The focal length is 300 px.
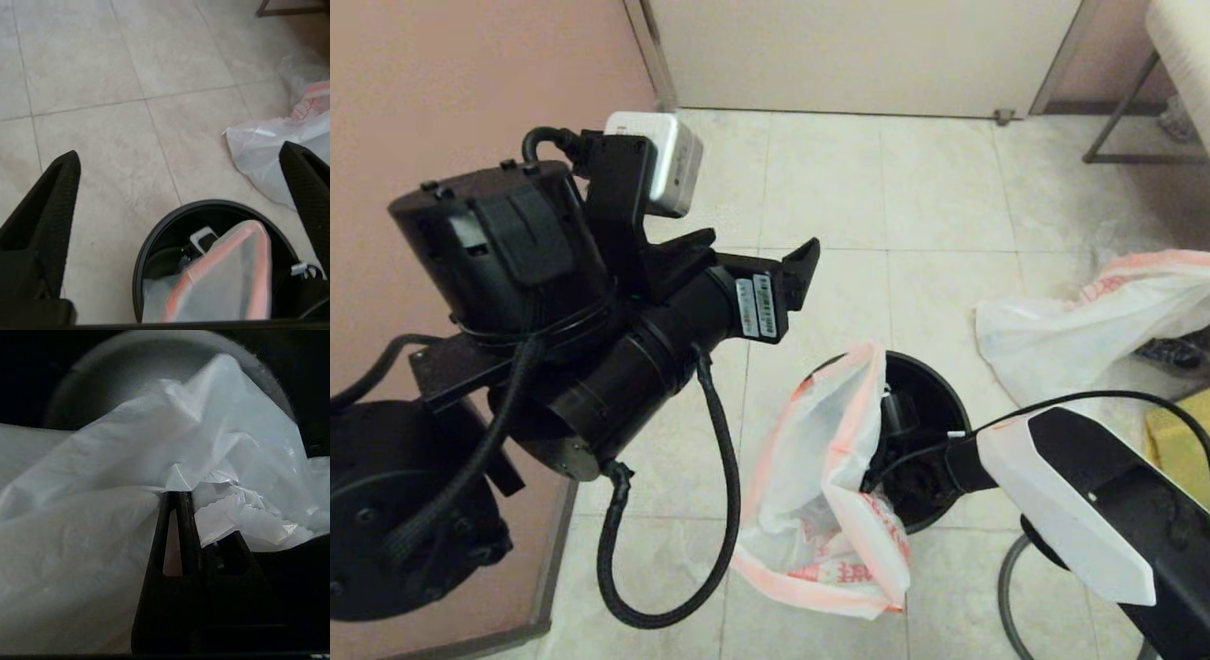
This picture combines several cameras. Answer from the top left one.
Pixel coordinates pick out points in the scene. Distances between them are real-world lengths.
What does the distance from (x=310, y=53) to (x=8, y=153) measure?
999 millimetres

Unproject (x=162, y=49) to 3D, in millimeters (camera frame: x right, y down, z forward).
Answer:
(-10, -383, 981)

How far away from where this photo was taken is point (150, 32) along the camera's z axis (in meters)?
1.01

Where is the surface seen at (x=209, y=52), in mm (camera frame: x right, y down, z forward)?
(149, -377, 1007)

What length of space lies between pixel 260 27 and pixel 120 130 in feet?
2.30

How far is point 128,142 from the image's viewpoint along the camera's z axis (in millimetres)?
795

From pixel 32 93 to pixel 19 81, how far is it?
0.05 metres

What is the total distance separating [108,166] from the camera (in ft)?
2.46

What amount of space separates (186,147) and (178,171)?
0.260 ft

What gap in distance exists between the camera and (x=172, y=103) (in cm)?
88.1

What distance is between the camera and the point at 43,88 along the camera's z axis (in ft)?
2.69

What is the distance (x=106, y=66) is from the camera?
35.48 inches

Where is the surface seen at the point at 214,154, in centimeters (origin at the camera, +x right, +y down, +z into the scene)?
(13.5, -2.8, 82.0)

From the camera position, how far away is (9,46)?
86.0cm

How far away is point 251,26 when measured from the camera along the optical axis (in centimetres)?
110.5

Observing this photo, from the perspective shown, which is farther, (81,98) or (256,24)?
(256,24)

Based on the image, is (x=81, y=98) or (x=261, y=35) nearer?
(x=81, y=98)

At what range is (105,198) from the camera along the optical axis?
0.71m

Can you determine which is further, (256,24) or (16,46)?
(256,24)

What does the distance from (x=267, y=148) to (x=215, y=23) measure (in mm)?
596

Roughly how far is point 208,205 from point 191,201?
0.830ft
